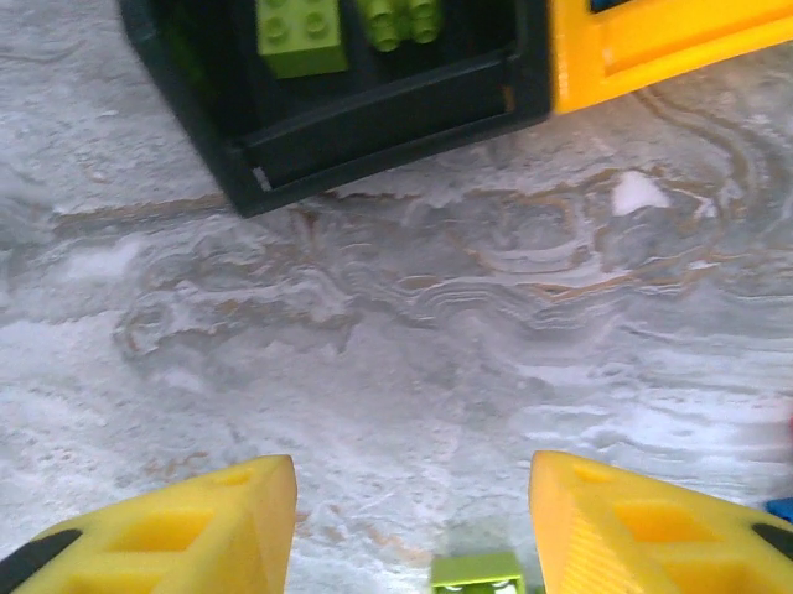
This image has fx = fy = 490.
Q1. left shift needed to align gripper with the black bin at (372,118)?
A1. yes

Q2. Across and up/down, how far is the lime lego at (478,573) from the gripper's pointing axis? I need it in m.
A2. right 0.025 m, down 0.088 m

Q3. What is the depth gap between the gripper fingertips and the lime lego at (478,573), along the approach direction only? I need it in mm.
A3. about 42 mm

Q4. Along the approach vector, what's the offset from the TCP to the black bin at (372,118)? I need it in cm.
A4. about 10.5 cm

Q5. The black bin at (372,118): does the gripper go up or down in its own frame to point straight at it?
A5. up

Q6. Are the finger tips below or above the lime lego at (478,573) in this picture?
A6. above

